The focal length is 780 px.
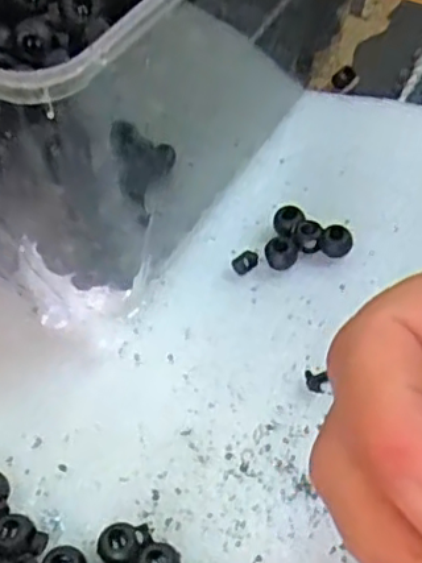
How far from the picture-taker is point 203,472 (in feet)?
1.01

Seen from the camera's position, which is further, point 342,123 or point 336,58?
point 336,58

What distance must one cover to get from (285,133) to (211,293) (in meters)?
0.11

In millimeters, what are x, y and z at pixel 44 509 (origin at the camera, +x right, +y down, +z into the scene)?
(-64, 88, 306)

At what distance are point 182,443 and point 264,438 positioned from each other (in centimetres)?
3.3

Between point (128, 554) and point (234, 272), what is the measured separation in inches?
5.54

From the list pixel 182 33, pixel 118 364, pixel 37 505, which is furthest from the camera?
pixel 182 33

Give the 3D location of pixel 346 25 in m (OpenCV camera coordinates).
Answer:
(0.084, -0.157, 0.481)

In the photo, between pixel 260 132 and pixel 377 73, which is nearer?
pixel 260 132

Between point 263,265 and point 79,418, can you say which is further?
point 263,265

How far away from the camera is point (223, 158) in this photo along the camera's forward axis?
41.4 centimetres

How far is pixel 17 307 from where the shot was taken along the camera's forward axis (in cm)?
36.0

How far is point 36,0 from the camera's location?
0.29m

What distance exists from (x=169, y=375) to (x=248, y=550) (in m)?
0.09

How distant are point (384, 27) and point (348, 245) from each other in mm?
195

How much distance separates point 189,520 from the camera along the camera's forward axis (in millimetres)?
297

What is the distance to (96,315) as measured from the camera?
347 mm

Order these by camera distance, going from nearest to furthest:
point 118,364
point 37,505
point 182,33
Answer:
point 37,505 → point 118,364 → point 182,33

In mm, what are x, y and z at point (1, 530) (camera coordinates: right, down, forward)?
(-76, 92, 292)

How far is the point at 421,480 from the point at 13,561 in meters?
0.21

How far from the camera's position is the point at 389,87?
0.47 metres

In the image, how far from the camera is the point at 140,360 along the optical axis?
344 mm

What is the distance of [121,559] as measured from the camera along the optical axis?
0.28m
